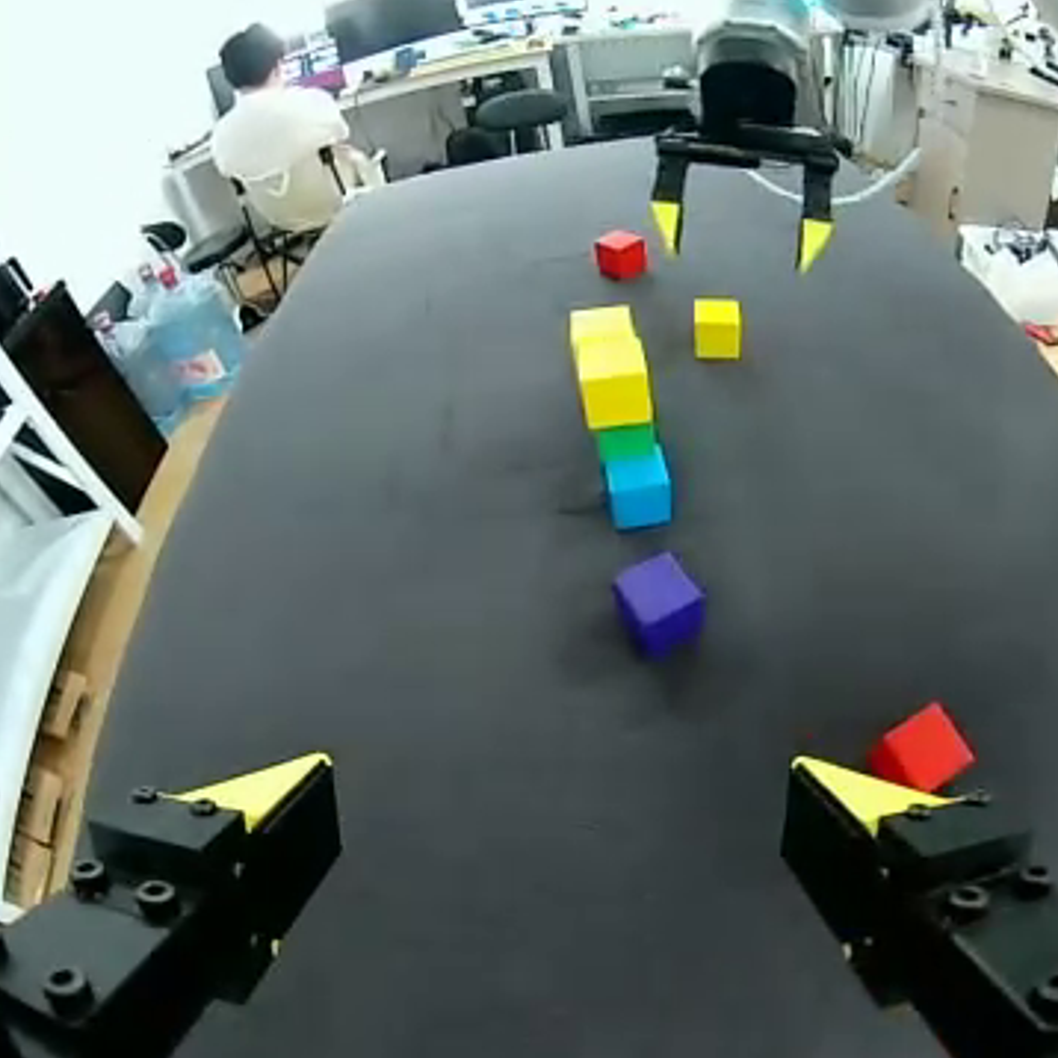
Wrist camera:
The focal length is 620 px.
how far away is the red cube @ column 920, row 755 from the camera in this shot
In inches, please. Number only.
8.0
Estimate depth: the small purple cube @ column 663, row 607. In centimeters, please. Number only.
26.4
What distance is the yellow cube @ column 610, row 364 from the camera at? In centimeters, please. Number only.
27.6
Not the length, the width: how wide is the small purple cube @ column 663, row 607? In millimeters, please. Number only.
35
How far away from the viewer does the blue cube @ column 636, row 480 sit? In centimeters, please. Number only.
30.9
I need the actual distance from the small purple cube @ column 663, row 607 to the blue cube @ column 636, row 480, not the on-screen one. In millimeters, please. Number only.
74
